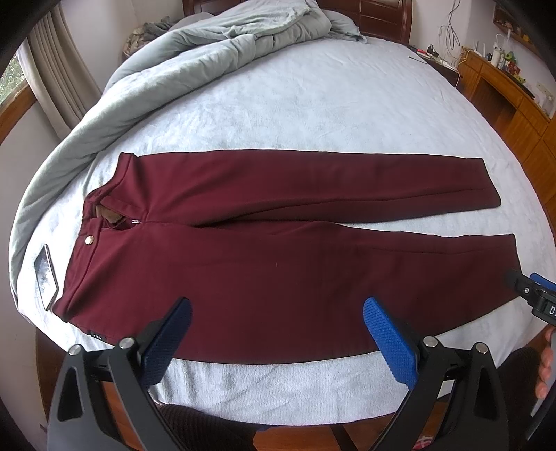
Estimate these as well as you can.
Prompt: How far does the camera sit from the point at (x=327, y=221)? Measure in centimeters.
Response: 30.5

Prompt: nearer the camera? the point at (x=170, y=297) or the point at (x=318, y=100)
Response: point at (x=170, y=297)

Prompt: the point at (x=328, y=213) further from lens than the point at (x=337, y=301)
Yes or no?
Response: yes

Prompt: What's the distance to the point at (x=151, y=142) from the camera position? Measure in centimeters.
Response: 43.0

